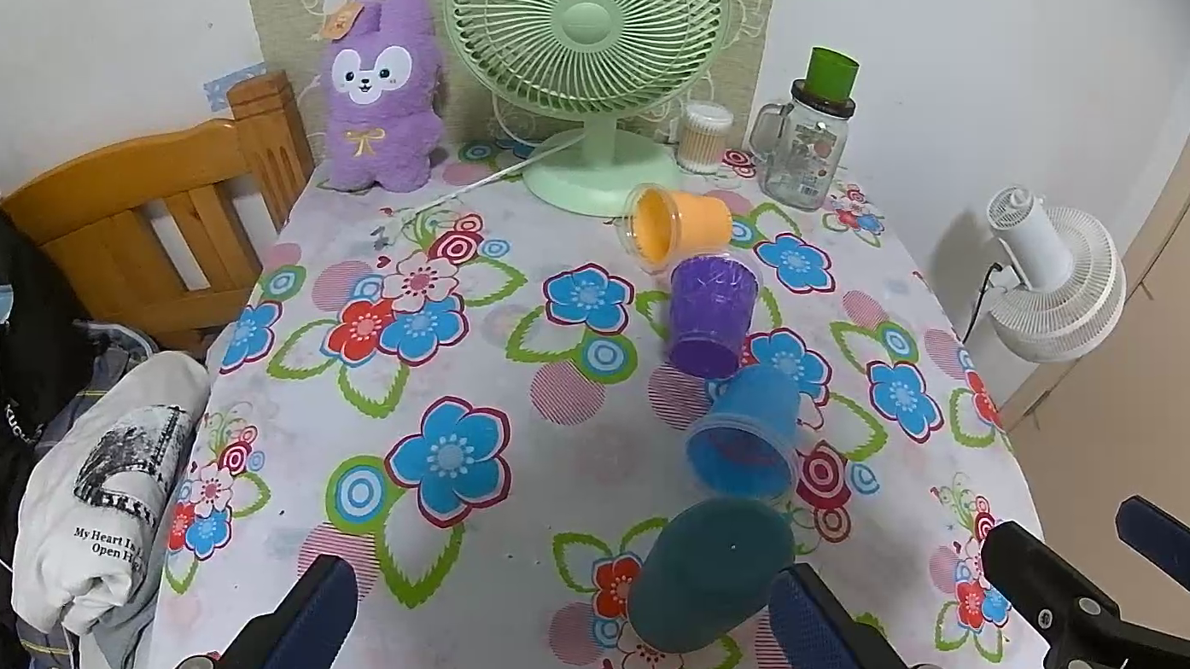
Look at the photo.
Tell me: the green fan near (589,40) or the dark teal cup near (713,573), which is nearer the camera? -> the dark teal cup
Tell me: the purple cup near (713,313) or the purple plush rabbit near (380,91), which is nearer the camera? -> the purple cup
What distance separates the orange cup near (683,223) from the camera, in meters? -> Somewhere near 0.404 m.
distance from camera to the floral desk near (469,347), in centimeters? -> About 40.4 cm from the camera.
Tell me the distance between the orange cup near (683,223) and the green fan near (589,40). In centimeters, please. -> Roughly 16.8 cm.
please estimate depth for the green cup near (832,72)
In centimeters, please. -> Estimated at 39.6 cm.
